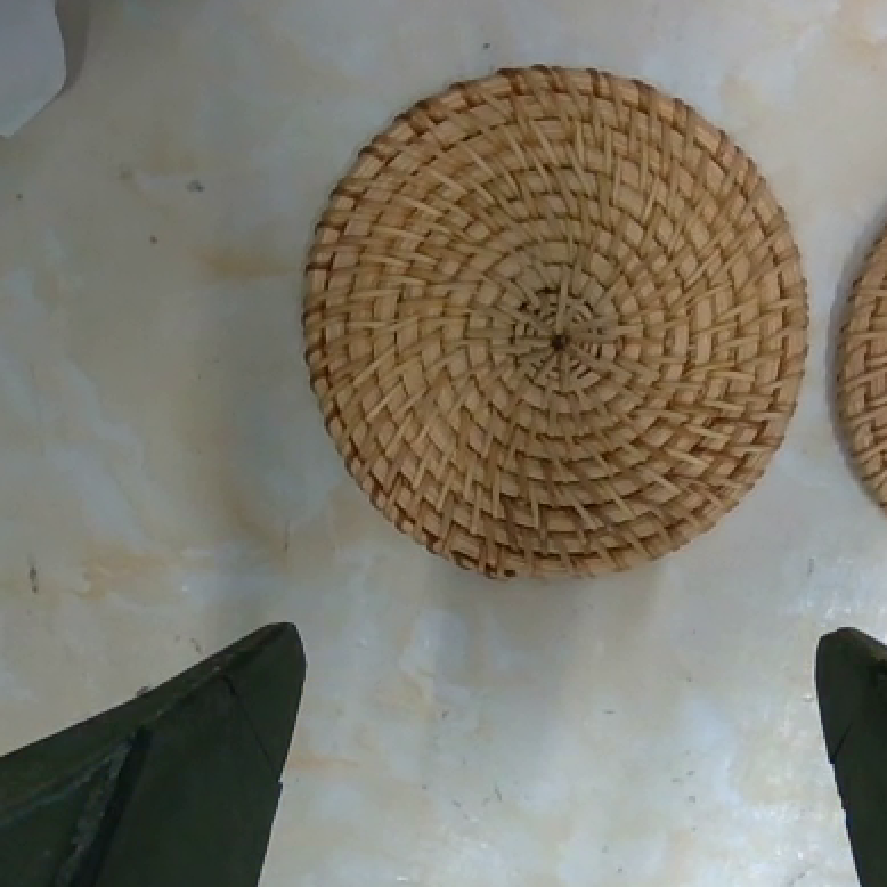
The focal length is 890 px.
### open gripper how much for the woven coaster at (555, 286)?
10.6 cm

